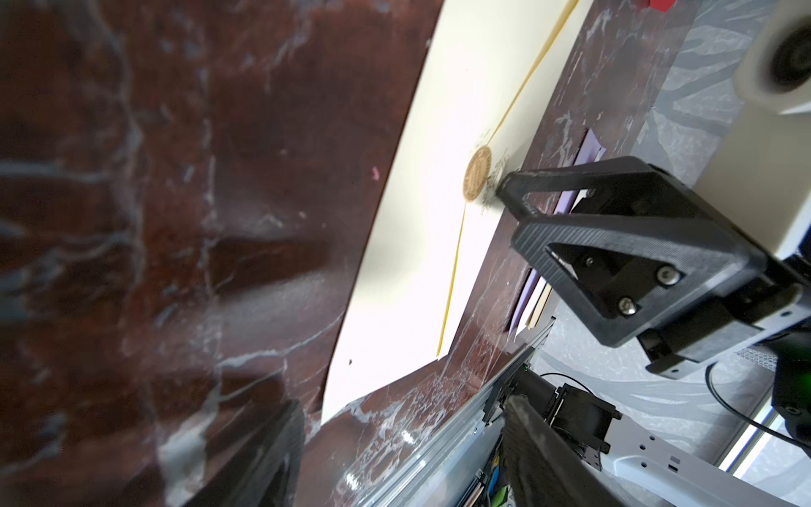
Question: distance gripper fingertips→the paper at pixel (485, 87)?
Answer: ~0.120 m.

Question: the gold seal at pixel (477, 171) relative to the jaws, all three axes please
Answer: Right: 0.036 m, up: 0.058 m and forward: 0.077 m.

